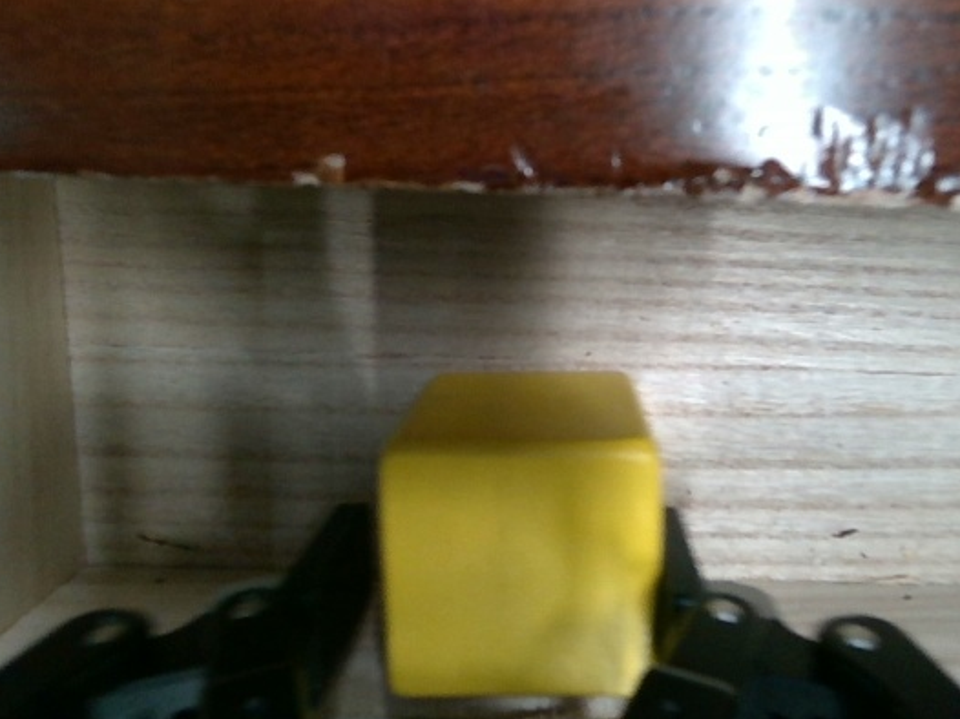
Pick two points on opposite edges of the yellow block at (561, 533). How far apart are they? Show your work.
Real span ≈ 5.0 cm
Edge pixels: (380, 535), (661, 532)
Span in the image = √((661 − 380)² + (535 − 532)²) = 281 px
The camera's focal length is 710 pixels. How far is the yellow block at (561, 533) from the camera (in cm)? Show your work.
Depth = focal length × real span / span in the image = 710 × 5.0 / 281 = 12.6 cm
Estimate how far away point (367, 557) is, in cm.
15.5
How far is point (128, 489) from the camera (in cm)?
17.3
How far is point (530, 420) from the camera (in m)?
0.137
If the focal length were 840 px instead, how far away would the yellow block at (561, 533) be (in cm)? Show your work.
Depth = focal length × real span / span in the image = 840 × 5.0 / 281 = 14.9 cm
